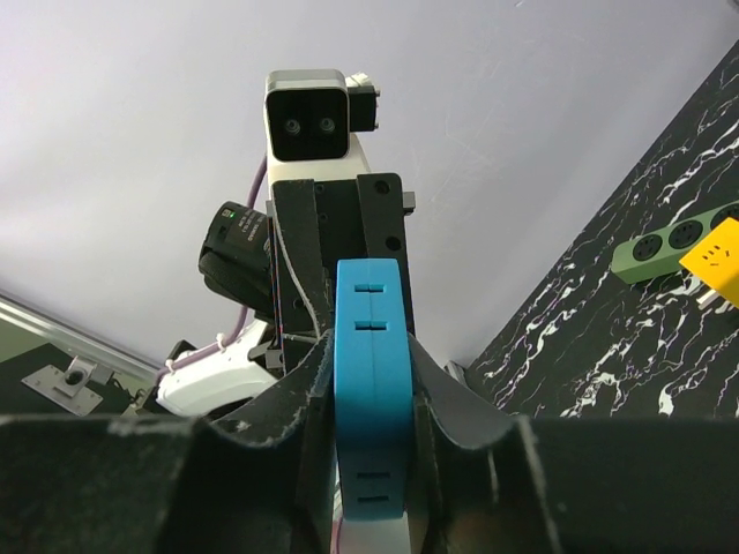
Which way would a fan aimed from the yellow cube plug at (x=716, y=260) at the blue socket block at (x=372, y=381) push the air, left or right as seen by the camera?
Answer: left
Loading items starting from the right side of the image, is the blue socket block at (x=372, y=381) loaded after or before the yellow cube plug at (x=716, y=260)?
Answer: after
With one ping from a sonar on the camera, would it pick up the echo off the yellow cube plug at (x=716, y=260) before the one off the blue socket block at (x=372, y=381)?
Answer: no
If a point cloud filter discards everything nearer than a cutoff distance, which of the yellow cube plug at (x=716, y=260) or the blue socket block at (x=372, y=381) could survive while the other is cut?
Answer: the yellow cube plug
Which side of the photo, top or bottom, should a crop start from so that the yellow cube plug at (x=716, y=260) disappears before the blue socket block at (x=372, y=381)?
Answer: top
